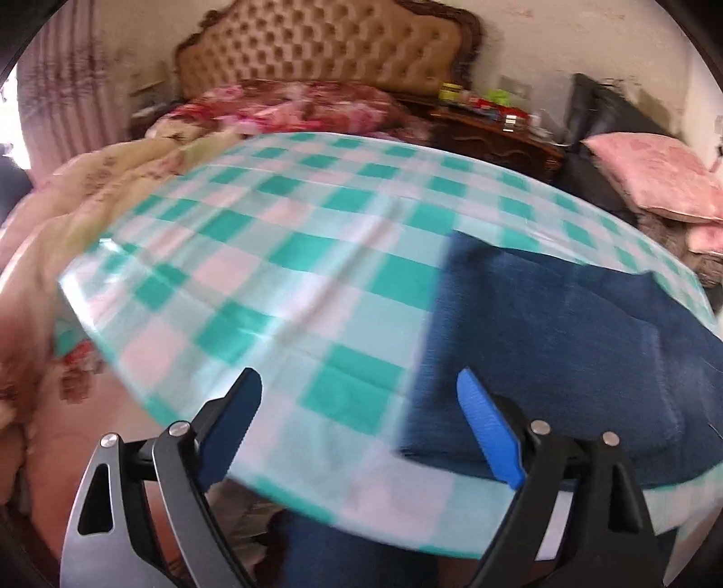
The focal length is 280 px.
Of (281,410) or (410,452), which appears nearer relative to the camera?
(410,452)

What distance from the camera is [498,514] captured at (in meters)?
0.121

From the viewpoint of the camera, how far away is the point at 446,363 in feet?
0.602

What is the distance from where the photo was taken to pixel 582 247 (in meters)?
0.305

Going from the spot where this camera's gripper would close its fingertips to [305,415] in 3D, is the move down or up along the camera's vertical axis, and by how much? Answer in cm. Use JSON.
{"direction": "down", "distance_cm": 4.3}

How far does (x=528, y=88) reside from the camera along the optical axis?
0.912 metres

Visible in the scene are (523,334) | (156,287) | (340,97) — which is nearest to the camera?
(523,334)

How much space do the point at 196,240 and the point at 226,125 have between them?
715 millimetres

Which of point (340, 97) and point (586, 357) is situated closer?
point (586, 357)

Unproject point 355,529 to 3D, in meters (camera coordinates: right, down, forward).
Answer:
(-0.003, 0.137, 0.123)

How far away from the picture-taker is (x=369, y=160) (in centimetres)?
44.7

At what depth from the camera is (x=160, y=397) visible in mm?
167

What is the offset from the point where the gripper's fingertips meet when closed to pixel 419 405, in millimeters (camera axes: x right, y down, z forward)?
(37, 32, 30)

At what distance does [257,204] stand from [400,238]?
0.638 ft

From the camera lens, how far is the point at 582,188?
62.9cm

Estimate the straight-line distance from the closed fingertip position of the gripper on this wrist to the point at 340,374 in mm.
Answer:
64

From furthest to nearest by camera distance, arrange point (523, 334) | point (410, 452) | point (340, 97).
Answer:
point (340, 97), point (523, 334), point (410, 452)

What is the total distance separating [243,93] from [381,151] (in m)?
1.189

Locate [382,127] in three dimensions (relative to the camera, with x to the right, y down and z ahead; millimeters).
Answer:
(86, -657, 931)

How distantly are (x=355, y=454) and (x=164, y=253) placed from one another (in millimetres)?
299

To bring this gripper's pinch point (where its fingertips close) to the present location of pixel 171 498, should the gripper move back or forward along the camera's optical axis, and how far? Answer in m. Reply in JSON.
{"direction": "back", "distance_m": 0.092}

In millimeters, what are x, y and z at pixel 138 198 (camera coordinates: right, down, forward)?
(-472, -211, 422)

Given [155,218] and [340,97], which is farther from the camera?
[340,97]

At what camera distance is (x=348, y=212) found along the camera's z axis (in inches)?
12.86

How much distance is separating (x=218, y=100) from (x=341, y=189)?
1289 millimetres

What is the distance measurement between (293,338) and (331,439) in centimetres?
8.3

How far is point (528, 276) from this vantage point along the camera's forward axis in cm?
24.0
